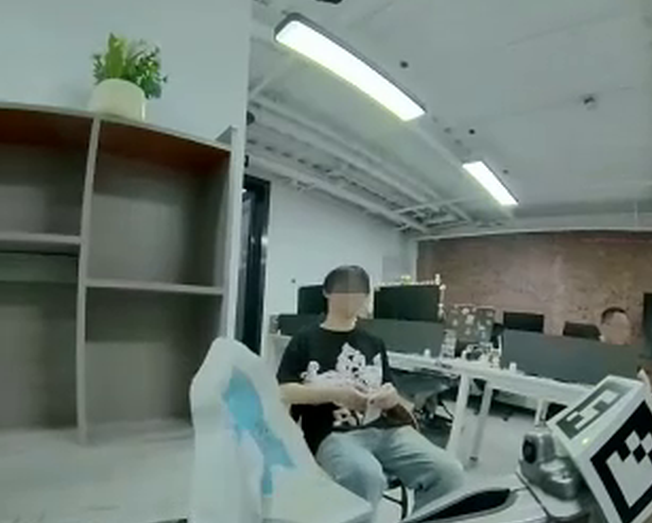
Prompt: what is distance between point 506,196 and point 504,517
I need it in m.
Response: Looks like 4.57 m.

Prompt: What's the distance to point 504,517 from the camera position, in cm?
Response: 17 cm, roughly.

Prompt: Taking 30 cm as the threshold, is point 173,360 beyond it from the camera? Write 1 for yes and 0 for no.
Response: 1

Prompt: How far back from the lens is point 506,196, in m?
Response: Roughly 4.10 m.

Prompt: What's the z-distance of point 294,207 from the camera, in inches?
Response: The camera is 173 in from point 294,207.

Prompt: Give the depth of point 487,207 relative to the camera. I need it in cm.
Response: About 526 cm from the camera.

